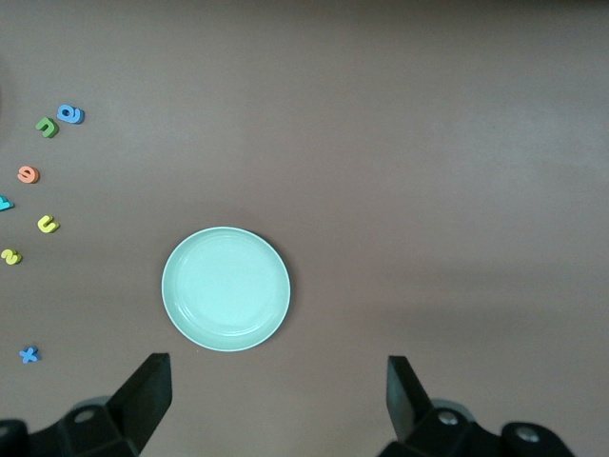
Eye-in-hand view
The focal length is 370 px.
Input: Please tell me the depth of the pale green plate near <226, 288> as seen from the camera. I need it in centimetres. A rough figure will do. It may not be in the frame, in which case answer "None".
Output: 59 centimeters
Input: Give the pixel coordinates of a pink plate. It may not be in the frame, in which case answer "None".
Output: None
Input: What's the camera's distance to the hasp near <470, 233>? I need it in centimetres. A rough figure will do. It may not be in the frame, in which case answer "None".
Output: None
